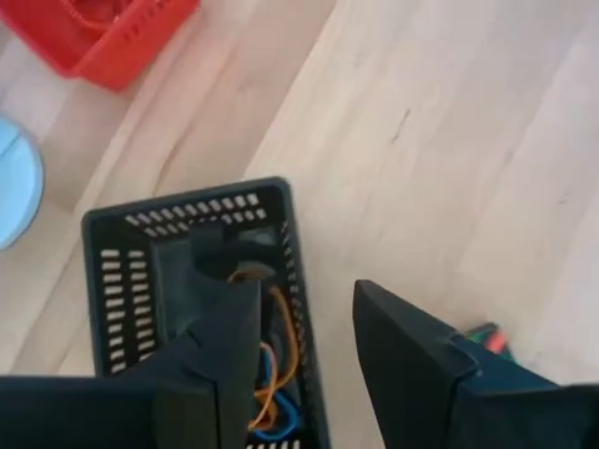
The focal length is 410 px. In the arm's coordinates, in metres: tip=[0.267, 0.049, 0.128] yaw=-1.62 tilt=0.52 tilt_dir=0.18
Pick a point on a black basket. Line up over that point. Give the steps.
Black basket: at (137, 235)
Where the gripper would land: (314, 295)
Error right in the image ≈ -0.105 m
Error up in the image ≈ 0.036 m
Image right, in the arm's axes = (cos(yaw), sin(yaw)) = (cos(-1.62), sin(-1.62)) = (-0.049, -0.999)
Image up, in the arm's axes = (-sin(yaw), cos(yaw)) = (0.999, -0.049)
Move = error right × image right + error up × image up = -0.105 × (-0.049, -0.999) + 0.036 × (0.999, -0.049) = (0.041, 0.103) m
Goal = tip + move = (0.267, 0.049) + (0.041, 0.103) = (0.308, 0.152) m
Distance to move = √(0.041² + 0.103²) = 0.111 m
Lined up before the move (within 0.02 m)? 0.111 ≥ 0.02, so no
